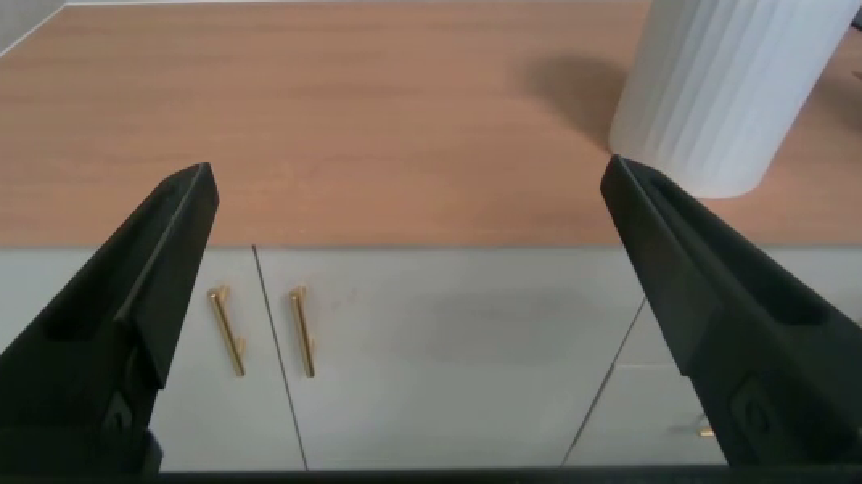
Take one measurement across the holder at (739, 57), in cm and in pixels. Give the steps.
True size ≈ 14.6 cm
Opposite edges: (649, 9), (808, 94)
Size in the image = √((808 − 649)² + (94 − 9)²) = 180 px
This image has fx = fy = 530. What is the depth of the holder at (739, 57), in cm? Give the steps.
Distance = focal length × true size / size in the image = 530 × 14.6 / 180 = 43.0 cm
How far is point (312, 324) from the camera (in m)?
0.574
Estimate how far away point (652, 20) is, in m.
0.467
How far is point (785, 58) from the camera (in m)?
0.406
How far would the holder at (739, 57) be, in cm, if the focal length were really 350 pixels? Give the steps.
Distance = focal length × true size / size in the image = 350 × 14.6 / 180 = 28.4 cm
